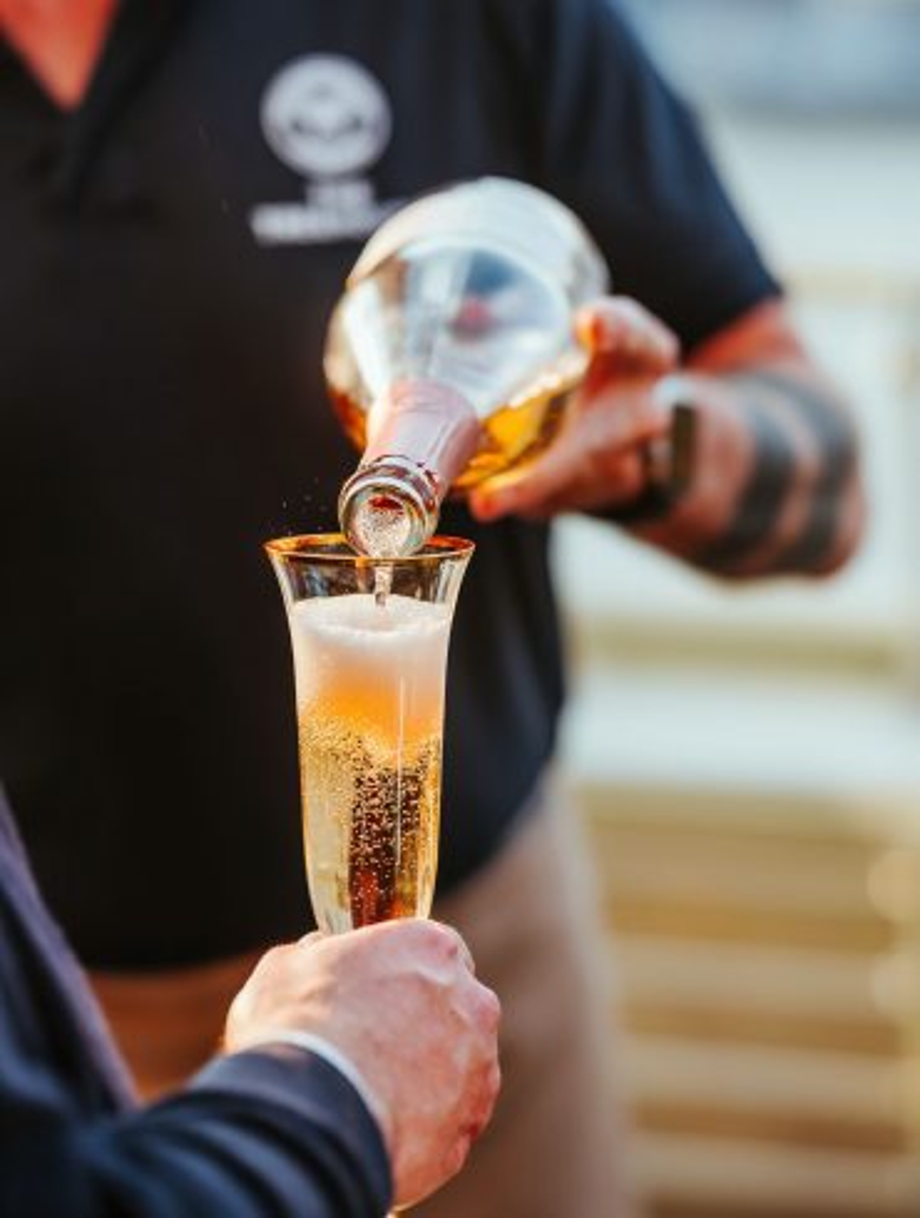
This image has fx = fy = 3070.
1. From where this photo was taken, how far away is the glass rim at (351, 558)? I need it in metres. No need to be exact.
I'd estimate 0.88 m.
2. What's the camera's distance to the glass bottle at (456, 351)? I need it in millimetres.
Close to 1100 mm.
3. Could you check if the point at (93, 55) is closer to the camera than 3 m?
Yes
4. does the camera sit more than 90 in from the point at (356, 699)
No
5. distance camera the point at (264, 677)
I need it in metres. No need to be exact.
Roughly 1.24 m.
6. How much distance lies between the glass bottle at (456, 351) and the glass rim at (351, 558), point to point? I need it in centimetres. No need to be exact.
I'd say 24 cm.
